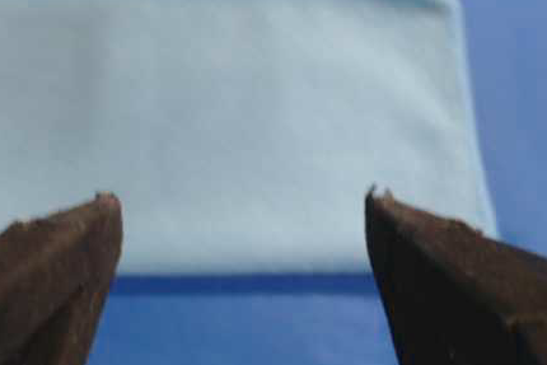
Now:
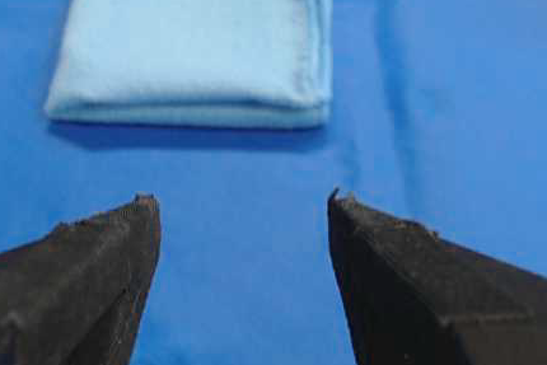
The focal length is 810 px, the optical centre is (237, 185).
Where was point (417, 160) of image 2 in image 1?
hidden
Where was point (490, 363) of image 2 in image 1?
on the gripper
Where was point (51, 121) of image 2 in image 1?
hidden
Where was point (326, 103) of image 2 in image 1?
hidden
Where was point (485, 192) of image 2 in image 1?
out of view
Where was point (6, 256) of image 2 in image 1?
on the gripper
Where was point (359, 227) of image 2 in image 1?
on the gripper
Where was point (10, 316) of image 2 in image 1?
on the gripper
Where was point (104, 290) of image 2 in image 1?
on the gripper
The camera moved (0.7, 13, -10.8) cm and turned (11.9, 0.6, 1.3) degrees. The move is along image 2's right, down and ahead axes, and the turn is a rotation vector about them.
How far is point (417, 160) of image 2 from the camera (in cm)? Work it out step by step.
In image 1: hidden, so can't triangulate
Depth by eye ≈ 39.7 cm
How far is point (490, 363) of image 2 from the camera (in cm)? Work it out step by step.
In image 1: it moves with the camera, so can't triangulate
Depth by eye ≈ 8.9 cm
